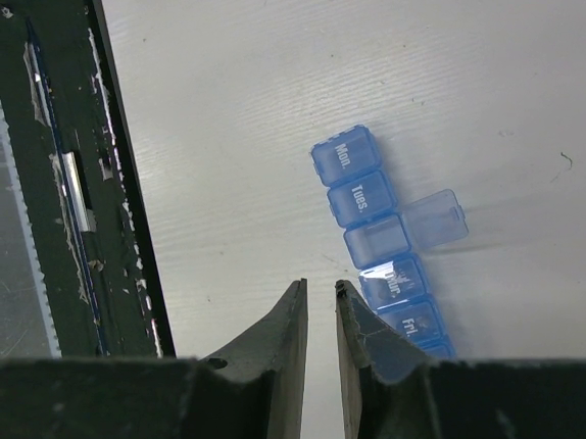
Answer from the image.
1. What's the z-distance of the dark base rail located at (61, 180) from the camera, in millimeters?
343
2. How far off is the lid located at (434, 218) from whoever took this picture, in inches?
8.8
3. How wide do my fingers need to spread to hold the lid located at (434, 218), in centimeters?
2.7
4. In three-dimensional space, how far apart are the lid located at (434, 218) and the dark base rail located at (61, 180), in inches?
12.5
